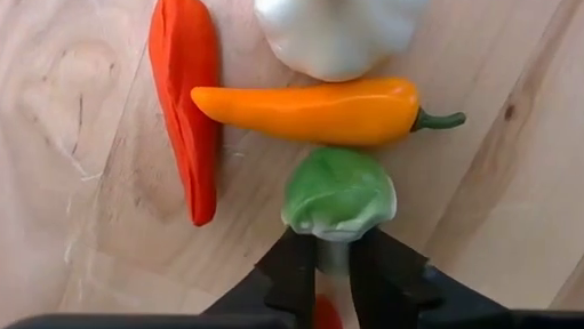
What's the range from the camera to pixel 477,135? Measure in centimetres.
Answer: Close to 10.0 centimetres.
How much distance separates the camera from pixel 105,79? Measure in centimetres.
Answer: Somewhere near 9.3 centimetres.
distance from camera to pixel 42,201? Measure in centimetres.
Answer: The depth is 10.0 centimetres.
Depth reading at pixel 234,97? Measure in centimetres.
Answer: About 8.4 centimetres from the camera.
distance from camera to pixel 44,253? Measure in centimetres.
Answer: 10.4 centimetres or so.
